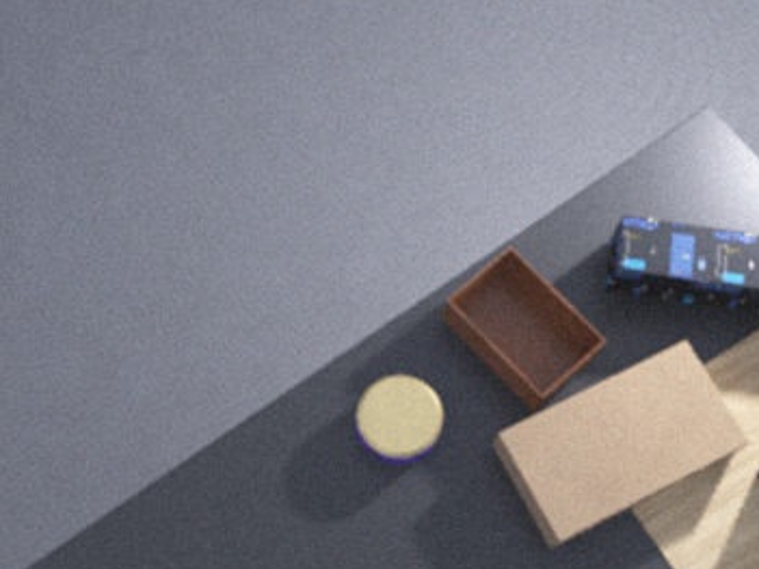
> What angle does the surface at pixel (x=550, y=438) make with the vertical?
90 deg
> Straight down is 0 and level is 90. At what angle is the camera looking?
22 deg
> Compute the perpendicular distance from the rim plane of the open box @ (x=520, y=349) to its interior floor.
49 mm
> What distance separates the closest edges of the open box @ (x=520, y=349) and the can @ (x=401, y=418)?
71 mm
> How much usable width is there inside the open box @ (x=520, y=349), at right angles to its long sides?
86 mm
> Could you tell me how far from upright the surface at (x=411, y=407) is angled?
90 deg
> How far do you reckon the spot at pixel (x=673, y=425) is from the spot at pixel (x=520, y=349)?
173 mm
